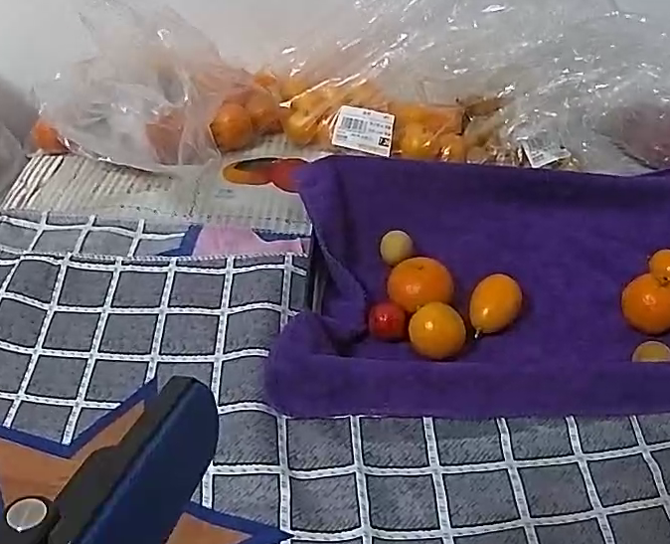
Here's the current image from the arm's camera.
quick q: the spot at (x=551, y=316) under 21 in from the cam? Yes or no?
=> yes
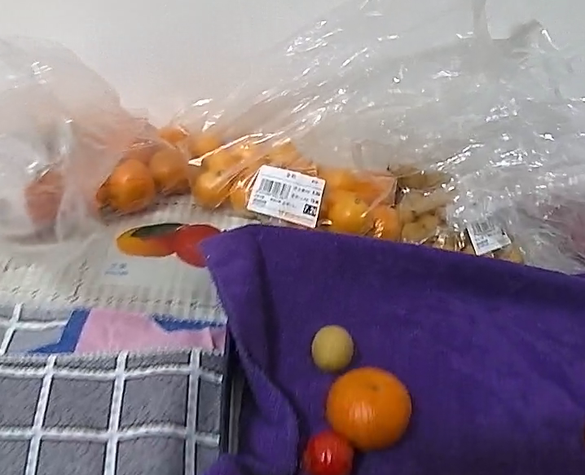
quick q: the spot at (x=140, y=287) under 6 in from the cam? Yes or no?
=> no
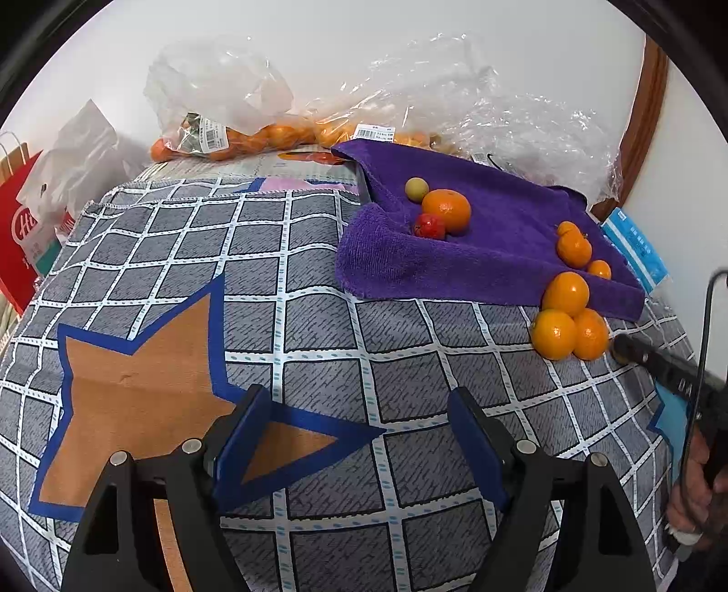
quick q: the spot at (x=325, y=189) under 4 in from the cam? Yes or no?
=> no
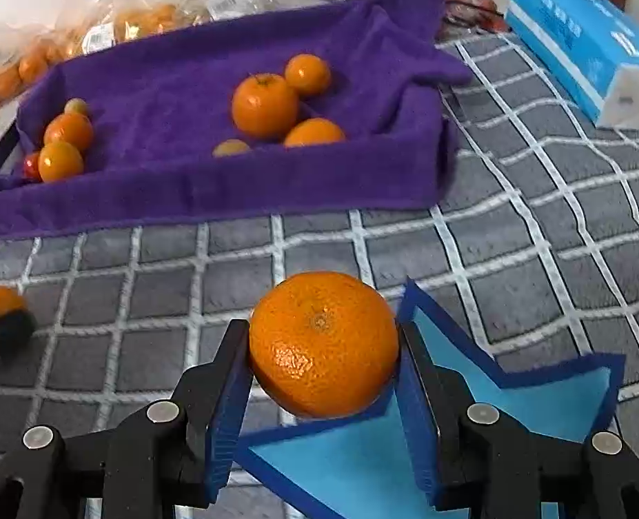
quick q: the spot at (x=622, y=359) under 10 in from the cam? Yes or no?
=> yes
